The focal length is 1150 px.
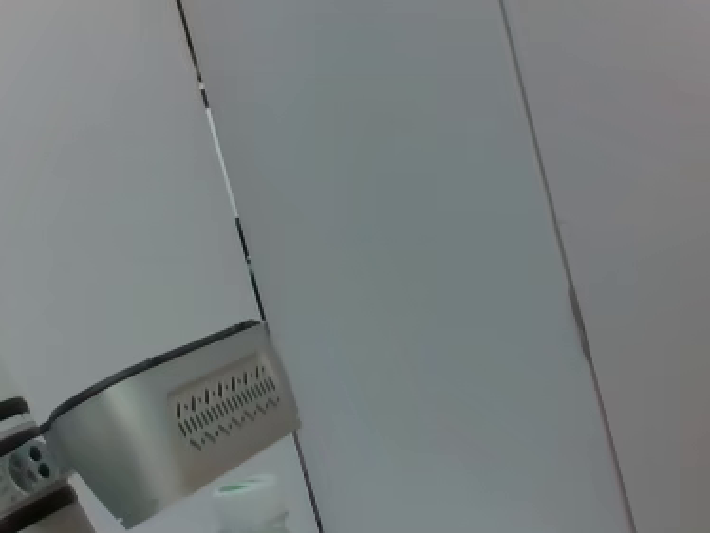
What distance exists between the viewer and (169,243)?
1029mm

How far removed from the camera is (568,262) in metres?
0.736

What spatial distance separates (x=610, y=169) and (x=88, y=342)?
49.1 centimetres

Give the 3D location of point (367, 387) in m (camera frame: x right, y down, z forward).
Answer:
(0.010, 0.102, 0.955)

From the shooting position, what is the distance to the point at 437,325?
85.8cm

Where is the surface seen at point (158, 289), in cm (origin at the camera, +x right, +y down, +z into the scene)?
(-17.5, 2.0, 101.7)

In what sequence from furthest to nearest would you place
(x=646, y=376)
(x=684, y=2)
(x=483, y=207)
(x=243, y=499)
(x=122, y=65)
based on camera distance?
(x=122, y=65)
(x=483, y=207)
(x=646, y=376)
(x=684, y=2)
(x=243, y=499)

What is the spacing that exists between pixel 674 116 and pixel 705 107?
2.1cm

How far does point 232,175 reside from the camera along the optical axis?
106.0 centimetres

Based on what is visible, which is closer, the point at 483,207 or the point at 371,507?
the point at 483,207

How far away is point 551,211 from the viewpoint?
2.415 ft

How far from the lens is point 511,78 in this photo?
2.434 ft

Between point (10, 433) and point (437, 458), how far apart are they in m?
0.528

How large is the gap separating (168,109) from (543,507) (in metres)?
0.496

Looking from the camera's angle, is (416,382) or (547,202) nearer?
(547,202)

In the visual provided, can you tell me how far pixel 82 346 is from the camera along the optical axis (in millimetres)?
975

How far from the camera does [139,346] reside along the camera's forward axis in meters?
1.001

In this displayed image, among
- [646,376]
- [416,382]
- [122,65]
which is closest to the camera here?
[646,376]

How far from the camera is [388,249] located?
0.889 metres

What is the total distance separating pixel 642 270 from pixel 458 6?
21.6 cm

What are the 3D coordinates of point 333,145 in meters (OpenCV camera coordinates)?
(-0.017, -0.097, 0.918)

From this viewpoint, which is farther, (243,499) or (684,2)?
(684,2)

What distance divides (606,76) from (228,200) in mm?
470
